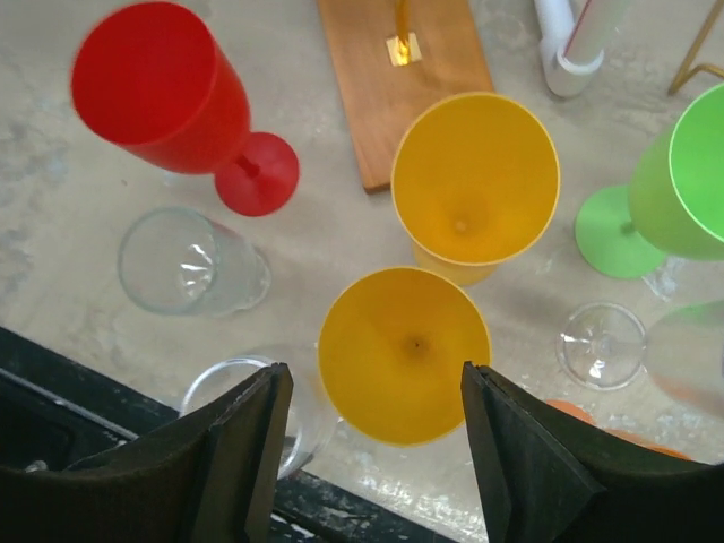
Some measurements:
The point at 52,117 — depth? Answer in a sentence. From the viewpoint of this photo, the point at 52,117 is 460 millimeters away.
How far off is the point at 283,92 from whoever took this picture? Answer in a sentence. Seen from the camera, the point at 283,92 lies at a depth of 431 millimeters.
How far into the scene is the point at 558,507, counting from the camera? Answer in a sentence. The camera's distance to the point at 558,507 comes out to 72 millimeters.
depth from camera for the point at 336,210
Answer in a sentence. The range from the camera to the point at 336,210 is 412 millimeters.
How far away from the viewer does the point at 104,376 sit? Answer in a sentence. Seen from the camera, the point at 104,376 lies at a depth of 426 millimeters.
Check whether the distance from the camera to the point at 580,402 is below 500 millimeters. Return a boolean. True
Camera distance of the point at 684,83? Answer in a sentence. The point at 684,83 is at a depth of 383 millimeters.
